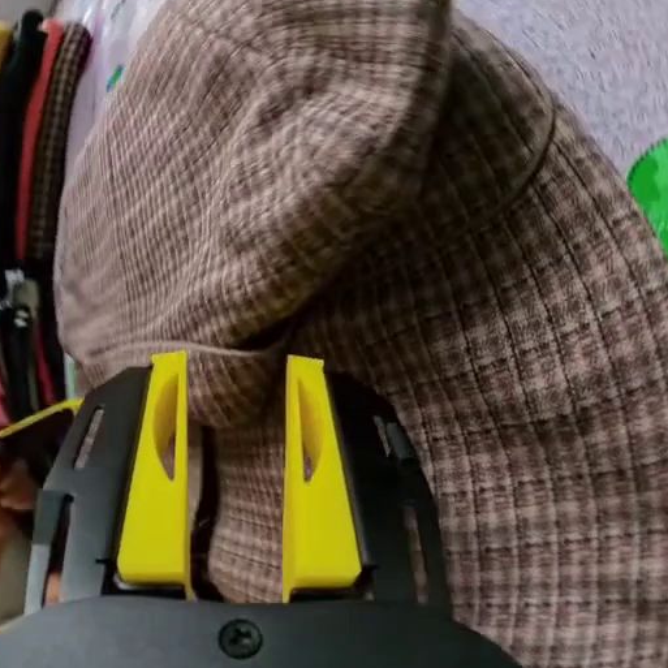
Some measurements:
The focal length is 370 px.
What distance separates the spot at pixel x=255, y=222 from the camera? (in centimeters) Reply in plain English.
Relative to the camera, the spot at pixel x=255, y=222 sits at a depth of 15.0 cm.

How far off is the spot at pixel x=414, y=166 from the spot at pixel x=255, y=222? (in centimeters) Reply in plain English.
A string stretched from the spot at pixel x=255, y=222 to the spot at pixel x=414, y=166 would measure 6.9 cm.

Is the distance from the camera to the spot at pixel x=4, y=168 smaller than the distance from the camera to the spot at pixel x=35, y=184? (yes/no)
yes

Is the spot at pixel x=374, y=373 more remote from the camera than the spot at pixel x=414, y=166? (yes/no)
yes

